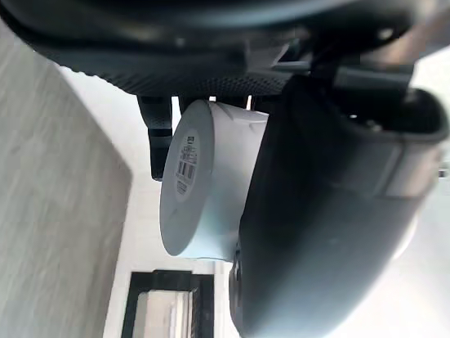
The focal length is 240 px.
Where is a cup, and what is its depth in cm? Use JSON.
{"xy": [207, 189], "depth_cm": 7.5}
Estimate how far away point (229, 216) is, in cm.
7.6
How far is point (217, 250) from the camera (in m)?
0.081
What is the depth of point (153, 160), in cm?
14.5
